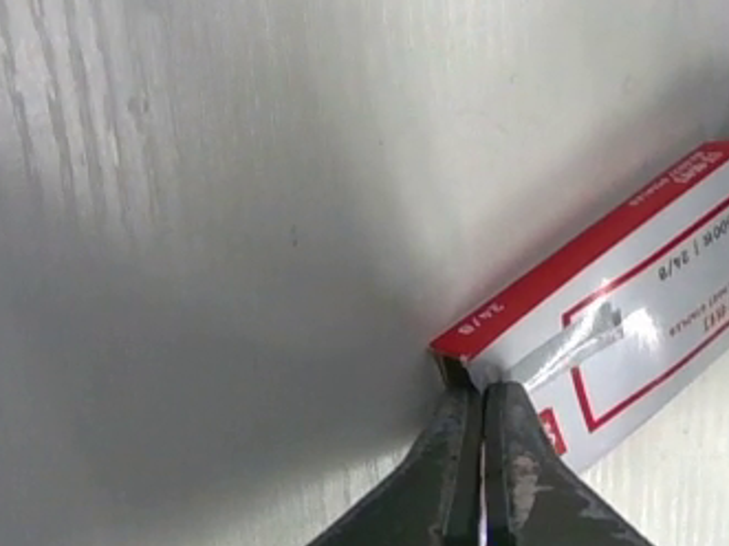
range to the spot at pixel <75, 417> ... 4 in
d(the spot at pixel <75, 417>, the spot at pixel <569, 214>) ... 3 in
the spot at pixel <351, 164> camera distance ... 5 in
depth at the spot at pixel <34, 97> ... 4 in
the spot at pixel <492, 106> distance from viewpoint ... 5 in
Distance (the spot at pixel <166, 355>, the spot at pixel <448, 289>) ... 2 in
